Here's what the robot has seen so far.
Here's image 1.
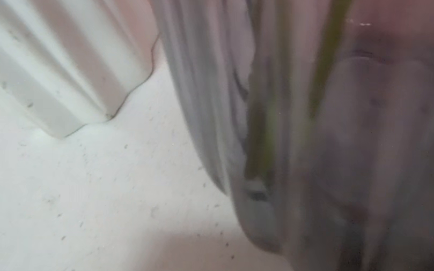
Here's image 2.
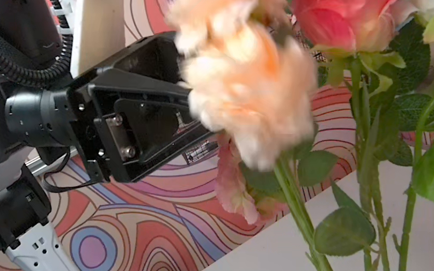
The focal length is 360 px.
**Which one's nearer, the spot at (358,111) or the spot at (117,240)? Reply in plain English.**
The spot at (358,111) is nearer.

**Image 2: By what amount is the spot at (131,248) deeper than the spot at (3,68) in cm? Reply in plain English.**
60.7 cm farther.

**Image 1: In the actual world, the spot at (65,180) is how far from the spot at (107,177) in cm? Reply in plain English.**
Around 1.9 cm.

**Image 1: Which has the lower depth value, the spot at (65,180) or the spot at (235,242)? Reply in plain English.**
the spot at (235,242)

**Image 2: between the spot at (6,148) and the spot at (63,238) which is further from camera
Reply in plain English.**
Farther: the spot at (63,238)

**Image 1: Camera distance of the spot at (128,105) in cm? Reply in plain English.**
I'd estimate 15.3 cm.

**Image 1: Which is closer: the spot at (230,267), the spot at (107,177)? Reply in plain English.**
It's the spot at (230,267).

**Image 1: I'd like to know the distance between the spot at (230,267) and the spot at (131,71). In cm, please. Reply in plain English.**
It's about 8.2 cm.

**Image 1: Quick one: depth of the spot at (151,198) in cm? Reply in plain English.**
I'd say 13.2 cm.

